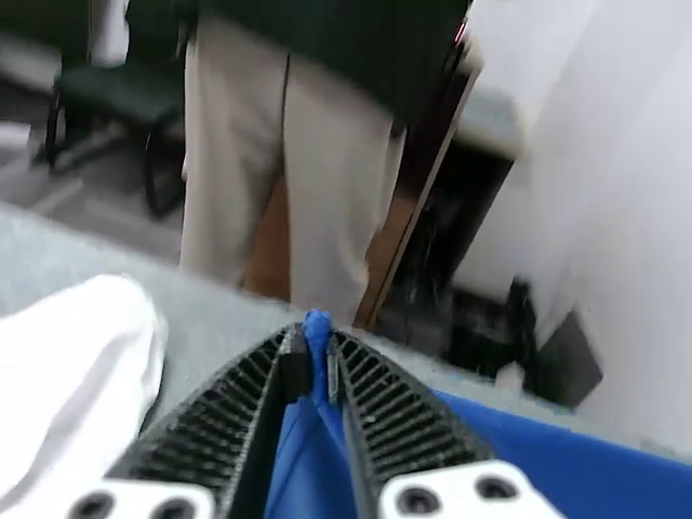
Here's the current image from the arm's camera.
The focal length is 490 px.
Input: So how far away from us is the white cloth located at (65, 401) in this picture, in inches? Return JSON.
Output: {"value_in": 18.2}
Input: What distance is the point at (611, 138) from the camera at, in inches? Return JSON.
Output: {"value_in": 49.5}
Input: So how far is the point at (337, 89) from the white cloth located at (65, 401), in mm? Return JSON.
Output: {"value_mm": 516}
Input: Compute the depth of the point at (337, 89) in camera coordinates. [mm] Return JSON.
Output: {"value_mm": 707}
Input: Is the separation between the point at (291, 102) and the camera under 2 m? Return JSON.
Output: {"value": true}
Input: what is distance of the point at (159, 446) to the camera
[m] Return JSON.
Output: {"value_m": 0.085}
